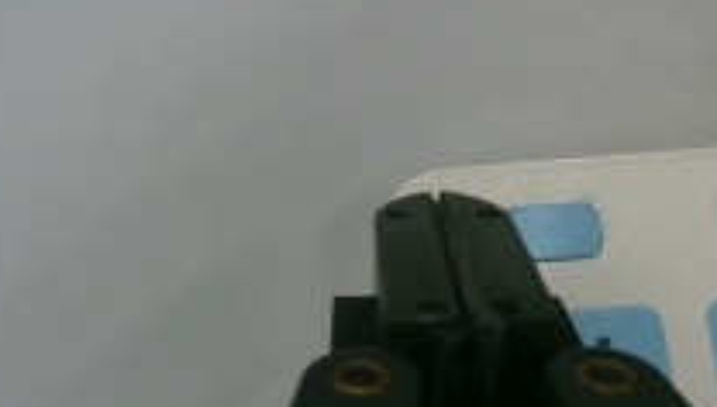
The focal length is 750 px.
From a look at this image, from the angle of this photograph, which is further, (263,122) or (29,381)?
(263,122)

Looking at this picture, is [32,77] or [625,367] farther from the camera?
[32,77]

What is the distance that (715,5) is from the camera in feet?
0.644

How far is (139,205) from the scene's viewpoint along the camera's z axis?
0.193 metres

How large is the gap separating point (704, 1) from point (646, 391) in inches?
6.30

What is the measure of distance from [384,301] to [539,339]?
1.7cm

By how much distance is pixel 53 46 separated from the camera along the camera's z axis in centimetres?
21.7

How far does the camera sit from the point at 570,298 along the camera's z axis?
0.141 meters

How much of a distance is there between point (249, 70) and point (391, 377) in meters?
0.146

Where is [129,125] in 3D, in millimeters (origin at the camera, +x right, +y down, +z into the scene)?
(-62, -21, 203)

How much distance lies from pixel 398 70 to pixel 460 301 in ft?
0.408

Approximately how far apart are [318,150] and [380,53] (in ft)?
0.107

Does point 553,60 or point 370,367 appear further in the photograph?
point 553,60

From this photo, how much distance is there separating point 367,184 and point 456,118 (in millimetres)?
29

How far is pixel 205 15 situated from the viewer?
215 millimetres

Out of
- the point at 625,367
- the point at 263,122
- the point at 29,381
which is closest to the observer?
the point at 625,367

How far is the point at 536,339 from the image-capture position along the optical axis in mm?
79

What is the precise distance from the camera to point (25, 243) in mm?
193

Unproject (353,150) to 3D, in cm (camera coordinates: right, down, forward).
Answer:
(-0.1, -1.4, 19.2)

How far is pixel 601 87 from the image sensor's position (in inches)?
7.51

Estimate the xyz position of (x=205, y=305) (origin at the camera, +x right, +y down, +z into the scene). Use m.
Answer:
(-0.037, 0.024, 0.181)

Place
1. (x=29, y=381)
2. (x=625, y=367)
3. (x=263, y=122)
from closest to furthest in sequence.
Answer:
(x=625, y=367), (x=29, y=381), (x=263, y=122)

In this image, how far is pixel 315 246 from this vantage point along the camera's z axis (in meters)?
0.183
